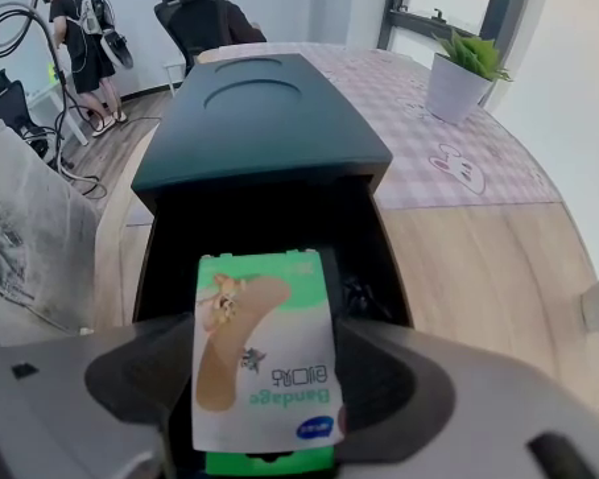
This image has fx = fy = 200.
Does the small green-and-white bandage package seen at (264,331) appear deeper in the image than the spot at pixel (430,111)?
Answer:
No
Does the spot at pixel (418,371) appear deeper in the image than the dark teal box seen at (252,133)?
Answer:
No
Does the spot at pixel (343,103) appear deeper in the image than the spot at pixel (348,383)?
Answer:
Yes
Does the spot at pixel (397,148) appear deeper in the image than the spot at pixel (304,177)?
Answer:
Yes
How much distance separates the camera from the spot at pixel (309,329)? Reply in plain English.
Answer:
It's about 9.5 centimeters away.
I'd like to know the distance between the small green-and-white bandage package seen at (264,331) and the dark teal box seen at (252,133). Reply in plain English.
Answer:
It comes to 11.1 centimeters.
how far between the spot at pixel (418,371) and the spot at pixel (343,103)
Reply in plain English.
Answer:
The distance is about 16.6 centimeters.
